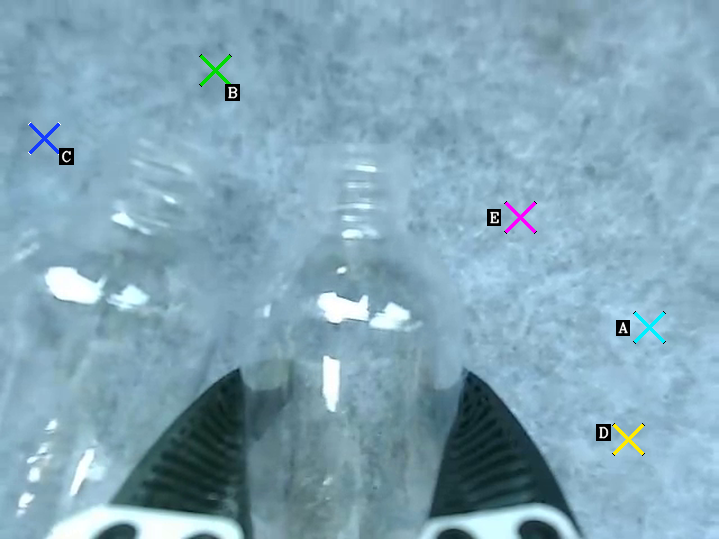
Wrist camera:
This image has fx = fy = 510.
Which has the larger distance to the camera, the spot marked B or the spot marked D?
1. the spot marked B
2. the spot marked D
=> 2.
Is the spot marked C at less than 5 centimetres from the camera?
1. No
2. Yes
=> 1.
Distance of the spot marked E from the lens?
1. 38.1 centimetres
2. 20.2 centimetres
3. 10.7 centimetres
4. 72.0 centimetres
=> 3.
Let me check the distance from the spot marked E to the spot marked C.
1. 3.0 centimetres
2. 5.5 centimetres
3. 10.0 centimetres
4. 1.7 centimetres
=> 3.
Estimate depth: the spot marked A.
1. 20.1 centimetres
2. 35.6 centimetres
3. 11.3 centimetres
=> 3.
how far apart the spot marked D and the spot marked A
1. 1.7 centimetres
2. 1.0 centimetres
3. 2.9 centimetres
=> 3.
